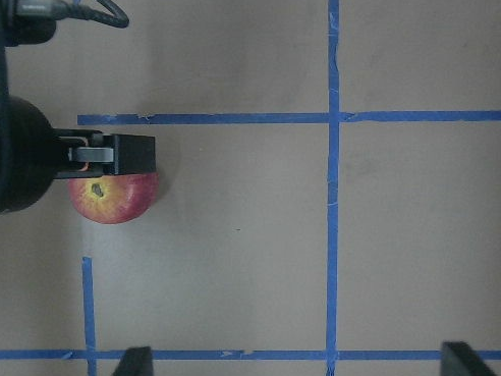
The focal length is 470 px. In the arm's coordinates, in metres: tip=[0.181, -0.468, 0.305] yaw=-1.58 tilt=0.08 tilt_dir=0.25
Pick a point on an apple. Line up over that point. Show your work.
Apple: at (106, 199)
Where the gripper would land: (278, 231)
Offset right in the picture ~ -0.147 m
Offset up in the picture ~ 0.040 m
Picture right, in the arm's axes = (cos(yaw), sin(yaw)) = (cos(-1.58), sin(-1.58)) = (-0.009, -1.000)
Picture up, in the arm's axes = (-sin(yaw), cos(yaw)) = (1.000, -0.009)
Move = offset right * picture right + offset up * picture up = -0.147 * (-0.009, -1.000) + 0.040 * (1.000, -0.009) = (0.041, 0.147) m
Goal = tip + move = (0.181, -0.468) + (0.041, 0.147) = (0.222, -0.321) m
Distance to move = sqrt(0.041**2 + 0.147**2) = 0.153 m
Already lined up (within 0.02 m)? 0.153 >= 0.02, so no
